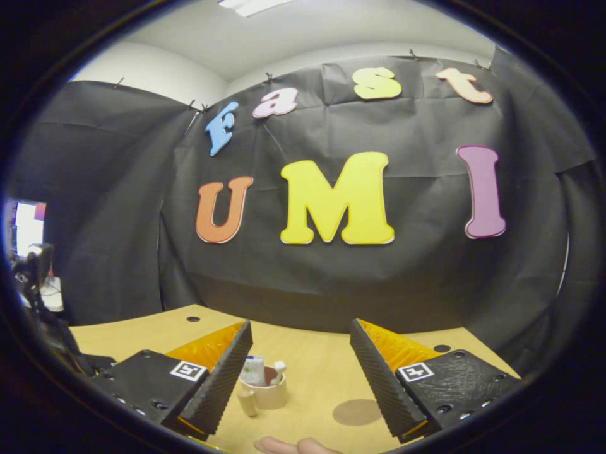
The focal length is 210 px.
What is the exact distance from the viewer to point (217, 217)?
0.835 m

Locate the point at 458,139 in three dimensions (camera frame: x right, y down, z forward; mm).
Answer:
(487, -318, 440)

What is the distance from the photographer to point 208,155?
951 mm

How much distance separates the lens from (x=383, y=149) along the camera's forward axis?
565mm

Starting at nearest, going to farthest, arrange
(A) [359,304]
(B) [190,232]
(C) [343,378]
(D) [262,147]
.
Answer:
(C) [343,378], (A) [359,304], (D) [262,147], (B) [190,232]

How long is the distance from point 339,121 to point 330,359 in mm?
882

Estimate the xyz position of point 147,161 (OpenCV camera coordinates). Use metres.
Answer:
(-0.927, -0.450, 0.886)

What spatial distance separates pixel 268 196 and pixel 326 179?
0.231 m

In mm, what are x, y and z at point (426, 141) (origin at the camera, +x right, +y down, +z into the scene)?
(387, -310, 501)

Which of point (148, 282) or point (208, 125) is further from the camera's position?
point (208, 125)

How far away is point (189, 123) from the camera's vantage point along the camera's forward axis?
108.0 centimetres

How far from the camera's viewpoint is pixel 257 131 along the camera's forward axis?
813mm

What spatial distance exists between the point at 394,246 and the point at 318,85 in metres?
0.849

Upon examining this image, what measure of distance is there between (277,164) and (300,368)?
758mm

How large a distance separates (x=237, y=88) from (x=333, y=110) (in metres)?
1.026

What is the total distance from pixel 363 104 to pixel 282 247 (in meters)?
0.689

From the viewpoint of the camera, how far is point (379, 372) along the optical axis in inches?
2.92

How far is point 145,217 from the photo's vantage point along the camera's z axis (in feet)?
2.931

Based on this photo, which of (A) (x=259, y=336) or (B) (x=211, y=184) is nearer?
(A) (x=259, y=336)

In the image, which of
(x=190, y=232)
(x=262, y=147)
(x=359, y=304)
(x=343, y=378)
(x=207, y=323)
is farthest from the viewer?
(x=190, y=232)

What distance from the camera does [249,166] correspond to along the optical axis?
810 millimetres

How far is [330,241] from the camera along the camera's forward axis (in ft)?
2.004

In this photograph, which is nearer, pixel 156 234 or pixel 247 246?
pixel 247 246
